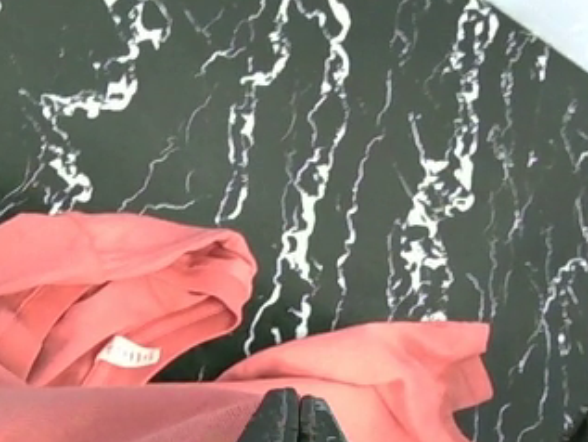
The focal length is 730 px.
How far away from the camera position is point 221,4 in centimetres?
54.8

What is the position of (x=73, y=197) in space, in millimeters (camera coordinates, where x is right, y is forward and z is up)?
(-136, 453, 13)

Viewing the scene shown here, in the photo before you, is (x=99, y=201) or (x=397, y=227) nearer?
(x=99, y=201)

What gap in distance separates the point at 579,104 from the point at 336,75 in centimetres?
27.8

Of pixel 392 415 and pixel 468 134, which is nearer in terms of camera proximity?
pixel 392 415

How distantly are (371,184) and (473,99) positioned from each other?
0.488ft

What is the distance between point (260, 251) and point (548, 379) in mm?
279

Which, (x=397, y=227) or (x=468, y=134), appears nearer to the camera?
(x=397, y=227)

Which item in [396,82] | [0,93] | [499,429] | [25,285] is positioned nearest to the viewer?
[25,285]

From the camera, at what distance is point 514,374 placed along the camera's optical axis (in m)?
0.579

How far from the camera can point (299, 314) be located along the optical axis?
1.648 ft

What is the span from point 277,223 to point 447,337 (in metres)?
0.148

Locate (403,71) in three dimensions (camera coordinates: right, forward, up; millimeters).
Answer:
(91, 616, 122)

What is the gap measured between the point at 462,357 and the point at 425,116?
0.206 metres

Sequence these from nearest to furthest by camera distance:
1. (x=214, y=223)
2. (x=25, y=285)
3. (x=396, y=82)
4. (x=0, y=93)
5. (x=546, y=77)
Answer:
(x=25, y=285)
(x=0, y=93)
(x=214, y=223)
(x=396, y=82)
(x=546, y=77)

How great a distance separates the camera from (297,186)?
0.533 metres

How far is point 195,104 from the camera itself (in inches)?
20.20

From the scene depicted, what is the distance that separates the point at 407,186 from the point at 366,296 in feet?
0.335

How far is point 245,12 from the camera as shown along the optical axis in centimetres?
55.7

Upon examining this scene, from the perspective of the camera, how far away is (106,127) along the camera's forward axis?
1.565ft

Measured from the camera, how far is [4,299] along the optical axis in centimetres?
37.8

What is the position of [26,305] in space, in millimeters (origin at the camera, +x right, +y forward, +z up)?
(-141, 382, -45)

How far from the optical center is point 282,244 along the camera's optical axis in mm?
513
